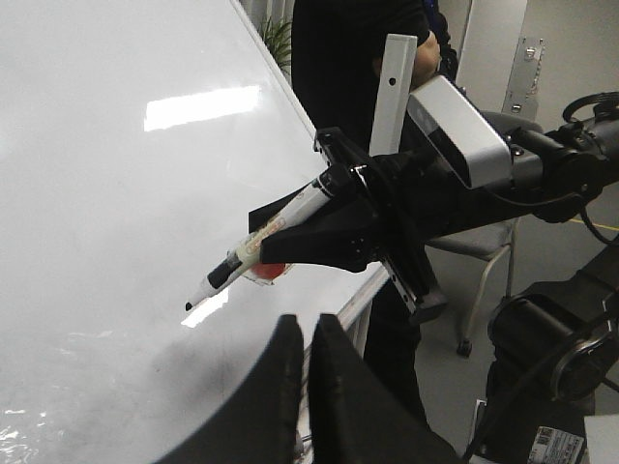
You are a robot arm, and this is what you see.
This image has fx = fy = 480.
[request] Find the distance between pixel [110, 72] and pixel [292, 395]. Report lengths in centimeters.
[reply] 42.4 centimeters
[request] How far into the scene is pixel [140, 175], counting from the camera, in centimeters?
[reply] 40.1 centimeters
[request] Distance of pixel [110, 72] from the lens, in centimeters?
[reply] 43.1 centimeters
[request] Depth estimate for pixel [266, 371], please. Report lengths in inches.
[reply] 3.3 inches
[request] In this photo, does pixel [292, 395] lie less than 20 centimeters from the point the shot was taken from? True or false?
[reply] true
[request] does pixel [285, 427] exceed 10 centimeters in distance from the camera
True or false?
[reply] false
